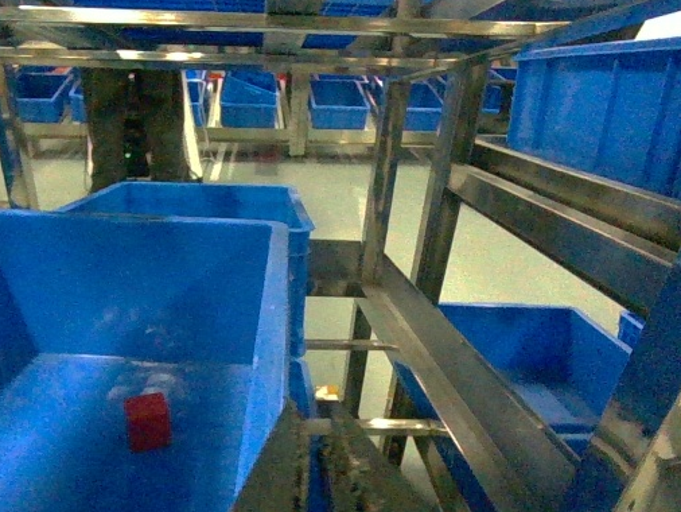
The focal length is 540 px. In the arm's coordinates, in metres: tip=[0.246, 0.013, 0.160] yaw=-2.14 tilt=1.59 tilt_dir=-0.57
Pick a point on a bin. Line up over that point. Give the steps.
Bin: pixel (269, 328)
Going straight down, the gripper lands: below the image
Error right in the image ≈ -0.009 m
Error up in the image ≈ 0.187 m
Image right, in the arm's axes = (cos(yaw), sin(yaw)) = (cos(-2.14), sin(-2.14)) = (-0.539, -0.842)
Image up, in the arm's axes = (-sin(yaw), cos(yaw)) = (0.842, -0.539)
Move = error right × image right + error up × image up = -0.009 × (-0.539, -0.842) + 0.187 × (0.842, -0.539) = (0.162, -0.093) m
Target = tip + move = (0.246, 0.013) + (0.162, -0.093) = (0.408, -0.080) m
Length of the move = √(0.162² + (-0.093)²) = 0.187 m
Lined up to begin with (within 0.02 m)? 0.187 ≥ 0.02, so no
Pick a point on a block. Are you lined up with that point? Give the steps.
Block: pixel (147, 422)
Going straight down, the gripper lands: below the image
Error right in the image ≈ -0.113 m
Error up in the image ≈ 0.282 m
Image right, in the arm's axes = (cos(yaw), sin(yaw)) = (cos(-2.14), sin(-2.14)) = (-0.539, -0.842)
Image up, in the arm's axes = (-sin(yaw), cos(yaw)) = (0.842, -0.539)
Move = error right × image right + error up × image up = -0.113 × (-0.539, -0.842) + 0.282 × (0.842, -0.539) = (0.298, -0.057) m
Target = tip + move = (0.246, 0.013) + (0.298, -0.057) = (0.544, -0.044) m
Length of the move = √(0.298² + (-0.057)²) = 0.303 m
Lined up (within 0.02 m)? 0.303 ≥ 0.02, so no
